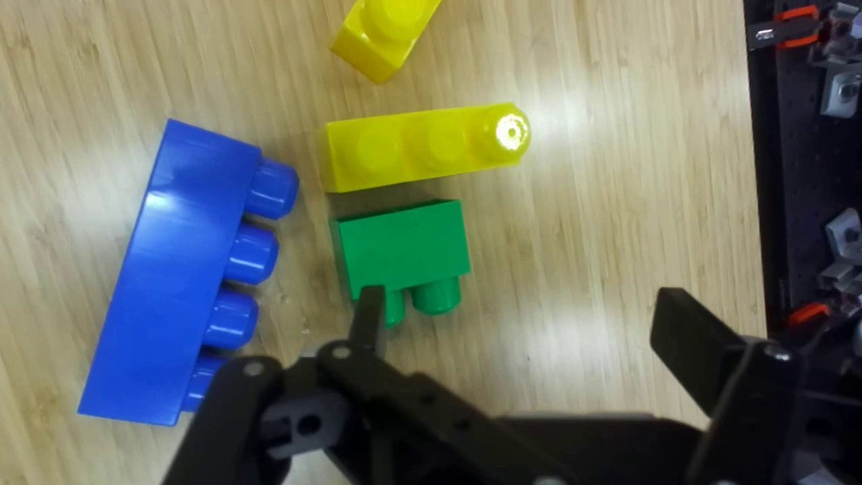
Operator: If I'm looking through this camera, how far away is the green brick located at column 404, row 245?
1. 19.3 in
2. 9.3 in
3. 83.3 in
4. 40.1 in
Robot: 2
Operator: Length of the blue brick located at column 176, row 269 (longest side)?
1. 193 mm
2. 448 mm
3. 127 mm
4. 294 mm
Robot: 3
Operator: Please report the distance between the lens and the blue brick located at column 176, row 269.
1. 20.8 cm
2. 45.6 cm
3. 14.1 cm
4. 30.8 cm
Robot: 1
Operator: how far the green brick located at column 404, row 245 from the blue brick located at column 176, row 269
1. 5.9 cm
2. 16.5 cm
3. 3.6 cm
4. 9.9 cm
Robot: 4
